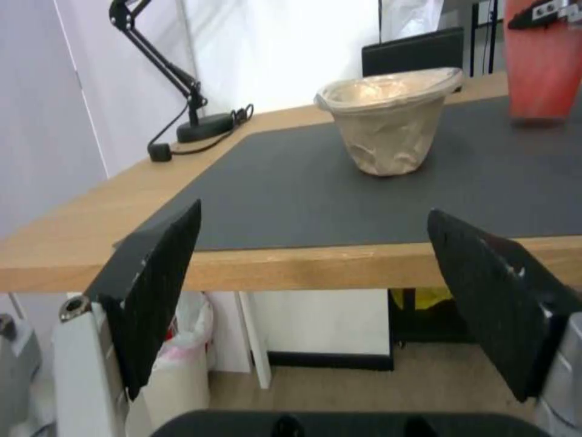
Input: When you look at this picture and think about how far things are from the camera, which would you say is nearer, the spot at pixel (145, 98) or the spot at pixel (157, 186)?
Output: The spot at pixel (157, 186)
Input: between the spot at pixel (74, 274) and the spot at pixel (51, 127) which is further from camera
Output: The spot at pixel (51, 127)
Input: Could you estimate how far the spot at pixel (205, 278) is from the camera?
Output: ~0.265 meters
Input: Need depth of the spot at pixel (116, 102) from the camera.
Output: ~0.982 meters
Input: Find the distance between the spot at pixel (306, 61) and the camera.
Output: ~0.800 meters
